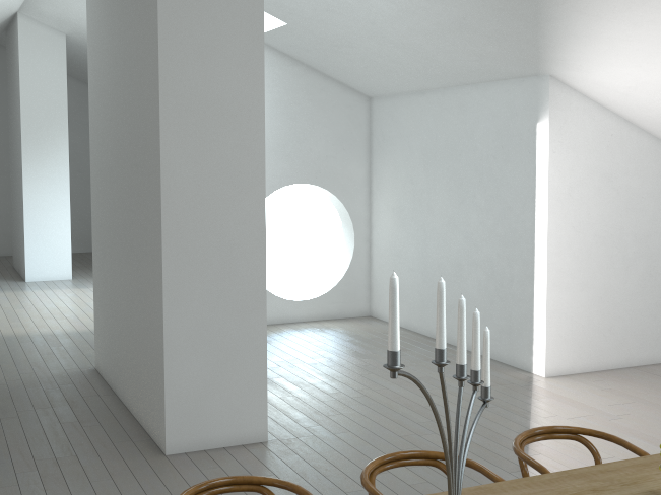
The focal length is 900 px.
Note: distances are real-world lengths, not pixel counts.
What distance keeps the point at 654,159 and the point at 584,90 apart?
41.3 inches

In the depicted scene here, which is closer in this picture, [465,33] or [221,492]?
[221,492]

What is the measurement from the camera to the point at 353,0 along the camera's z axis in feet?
25.1

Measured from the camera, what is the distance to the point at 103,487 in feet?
17.3

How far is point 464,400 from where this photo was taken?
715 centimetres

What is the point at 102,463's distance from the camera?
224 inches

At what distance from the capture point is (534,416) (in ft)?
22.0

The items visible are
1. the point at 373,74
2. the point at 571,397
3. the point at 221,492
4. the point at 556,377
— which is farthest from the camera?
the point at 373,74

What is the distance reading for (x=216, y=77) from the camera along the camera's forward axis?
5750 mm

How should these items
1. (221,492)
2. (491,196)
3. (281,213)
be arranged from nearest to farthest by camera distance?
(221,492), (491,196), (281,213)

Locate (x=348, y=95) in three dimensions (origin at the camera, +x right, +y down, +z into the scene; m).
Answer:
(0.21, -1.78, 10.53)

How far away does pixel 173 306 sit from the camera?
577cm

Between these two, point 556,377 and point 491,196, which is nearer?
point 556,377

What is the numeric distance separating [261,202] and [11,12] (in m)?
8.88

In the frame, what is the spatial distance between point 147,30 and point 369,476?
11.5ft

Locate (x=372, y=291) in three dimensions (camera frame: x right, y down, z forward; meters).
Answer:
(0.50, 0.53, 10.85)

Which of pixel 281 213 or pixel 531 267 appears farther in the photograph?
pixel 281 213

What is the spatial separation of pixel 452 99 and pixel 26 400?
193 inches

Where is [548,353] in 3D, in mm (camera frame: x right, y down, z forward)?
(1897, 921, 7871)

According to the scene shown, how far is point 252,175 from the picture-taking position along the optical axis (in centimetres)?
591

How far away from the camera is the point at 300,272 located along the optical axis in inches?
592

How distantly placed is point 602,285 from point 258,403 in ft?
11.8

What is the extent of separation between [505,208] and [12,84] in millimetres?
9673
